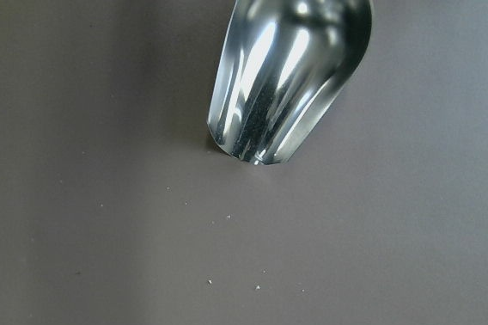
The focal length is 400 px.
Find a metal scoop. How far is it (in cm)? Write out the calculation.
Pixel: (292, 52)
Edge pixels: (220, 61), (341, 88)
Size in the image = sqrt((341 - 220)^2 + (88 - 61)^2) = 124 px
Physical size ≈ 9.0 cm
Depth = focal length * physical size / size in the image = 400 * 9.0 / 124 = 29.0 cm
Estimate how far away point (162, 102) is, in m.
0.311
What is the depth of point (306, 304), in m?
0.328
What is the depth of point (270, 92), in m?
0.292
